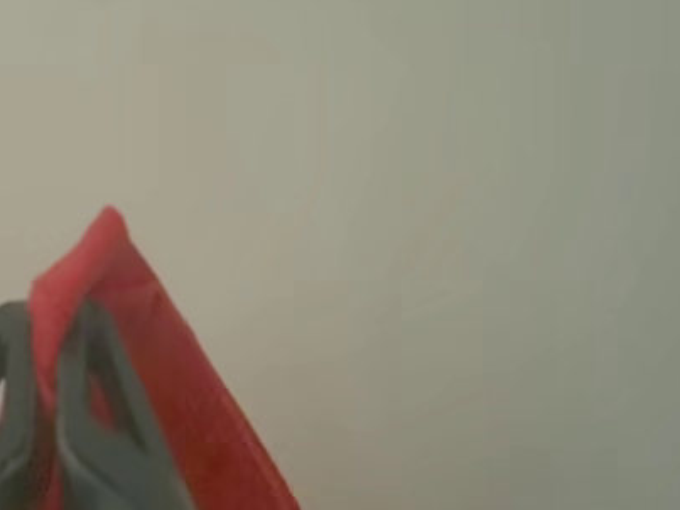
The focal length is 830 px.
Report the depth value at the spot at (291, 286).
Options: 21.8 in | 13.3 in
13.3 in
How far away from the viewer does the spot at (113, 27) sit?
Options: 21.7 in | 12.6 in
12.6 in
Estimate the distance from the camera to the spot at (112, 34).
Options: 6.4 in | 25.0 in | 12.7 in
12.7 in
From the camera, how far is the spot at (289, 254)?
Options: 13.1 in | 4.9 in | 8.0 in | 3.0 in
13.1 in
Give me the direct distance from the spot at (291, 286) to the spot at (446, 156).
Options: 2.9 in | 5.4 in
2.9 in
How far is the spot at (287, 352) from where the picture was taken?
Options: 7.3 in | 13.8 in
13.8 in
What's the as-the-crow-flies distance from the spot at (633, 291) to the spot at (287, 352)?
Options: 9.1 in | 4.9 in | 17.0 in | 2.6 in
4.9 in
